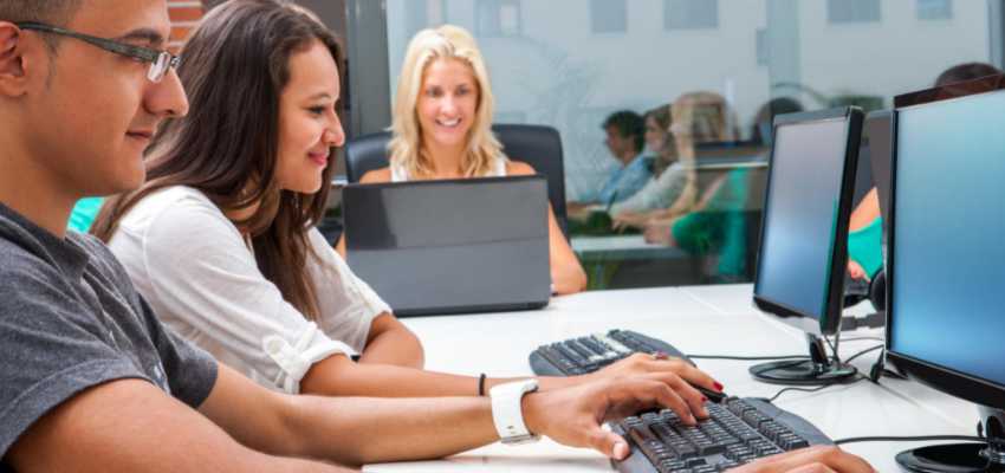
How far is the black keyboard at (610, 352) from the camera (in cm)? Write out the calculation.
Endpoints: (530, 369), (683, 353)
True span: about 24.8 cm
Apparent span = sqrt((683 - 530)^2 + (369 - 353)^2) = 154 px
Focal length: about 1130 px
Depth = focal length * true span / apparent span = 1130 * 24.8 / 154 = 182.0 cm
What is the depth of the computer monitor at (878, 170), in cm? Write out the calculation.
Endpoints: (884, 110), (884, 227)
True span: about 18.2 cm
Apparent span = 227 - 110 = 117 px
Depth = focal length * true span / apparent span = 1130 * 18.2 / 117 = 175.8 cm
